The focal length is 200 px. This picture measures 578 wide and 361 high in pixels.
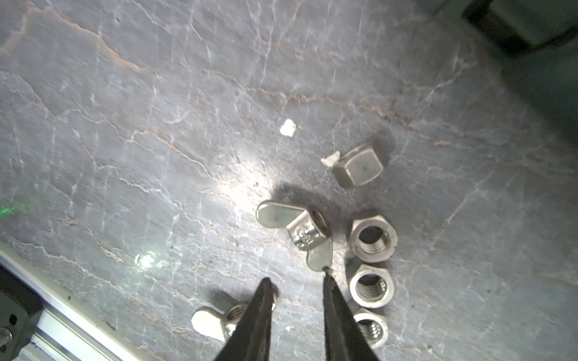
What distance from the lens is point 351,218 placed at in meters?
0.12

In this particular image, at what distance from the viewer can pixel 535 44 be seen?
2.71 inches

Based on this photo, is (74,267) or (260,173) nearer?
(260,173)

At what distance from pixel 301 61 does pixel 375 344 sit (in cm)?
15.5

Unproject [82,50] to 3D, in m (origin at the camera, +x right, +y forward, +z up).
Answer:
(-0.129, 0.123, 0.069)

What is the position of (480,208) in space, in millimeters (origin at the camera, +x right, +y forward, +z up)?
(98, 109, -17)

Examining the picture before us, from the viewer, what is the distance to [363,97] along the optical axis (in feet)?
0.35

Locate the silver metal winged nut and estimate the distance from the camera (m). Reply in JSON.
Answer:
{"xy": [308, 231], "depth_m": 0.114}

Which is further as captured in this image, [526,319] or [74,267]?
[74,267]

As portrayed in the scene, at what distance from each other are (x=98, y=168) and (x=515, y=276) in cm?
26.2

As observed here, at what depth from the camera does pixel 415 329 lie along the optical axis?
0.13m

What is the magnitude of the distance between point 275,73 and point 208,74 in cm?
3.9

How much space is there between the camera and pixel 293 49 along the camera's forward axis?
107 mm

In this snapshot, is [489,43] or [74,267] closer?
[489,43]

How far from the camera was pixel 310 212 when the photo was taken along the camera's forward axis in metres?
0.11

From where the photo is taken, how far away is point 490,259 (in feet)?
0.37

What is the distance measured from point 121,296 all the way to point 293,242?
148mm

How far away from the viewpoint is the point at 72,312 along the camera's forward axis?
16.3 cm
